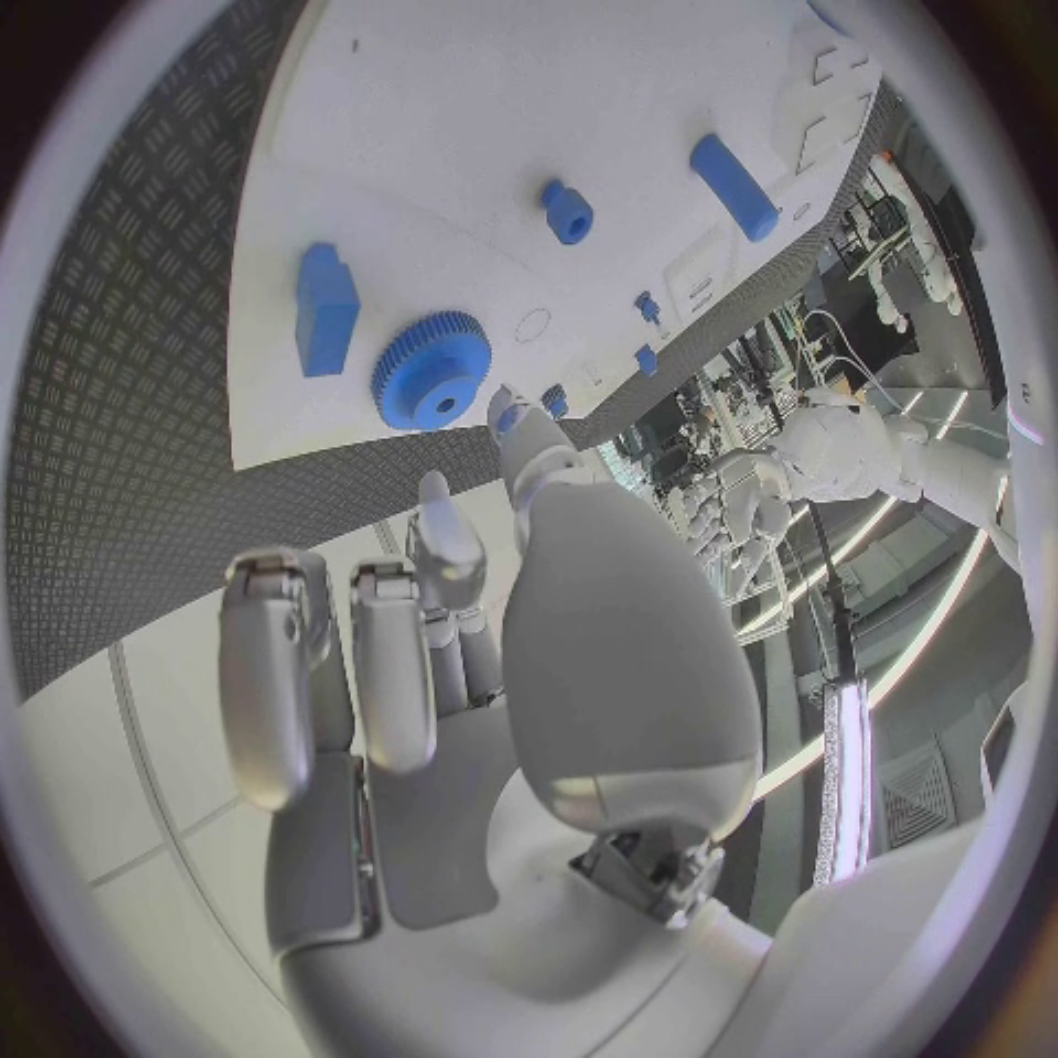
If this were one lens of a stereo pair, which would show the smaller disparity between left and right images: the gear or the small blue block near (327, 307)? the gear
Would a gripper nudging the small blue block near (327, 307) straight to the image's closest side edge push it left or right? left
